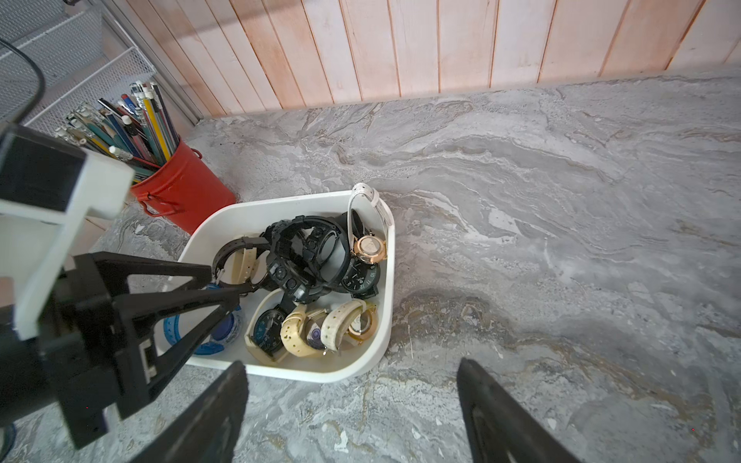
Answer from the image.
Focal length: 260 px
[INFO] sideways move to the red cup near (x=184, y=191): 235 mm to the left
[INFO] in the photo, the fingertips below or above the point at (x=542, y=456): above
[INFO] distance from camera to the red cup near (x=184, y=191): 352 mm
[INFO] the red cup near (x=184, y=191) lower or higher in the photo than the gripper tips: higher
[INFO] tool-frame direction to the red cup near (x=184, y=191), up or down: down
